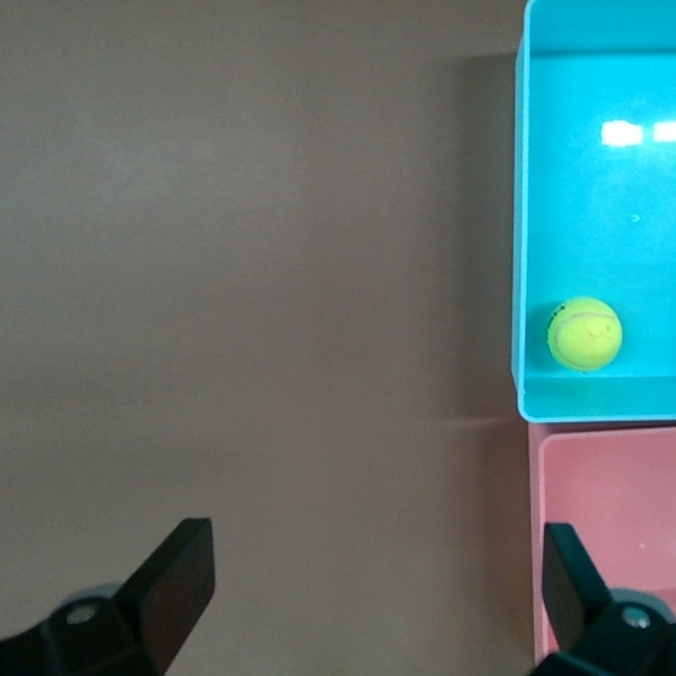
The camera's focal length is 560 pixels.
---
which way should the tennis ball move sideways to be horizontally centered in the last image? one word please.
left
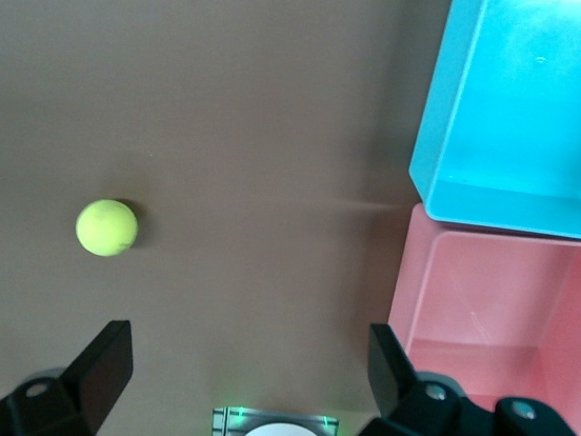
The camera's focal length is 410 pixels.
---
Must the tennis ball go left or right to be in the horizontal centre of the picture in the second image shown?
right
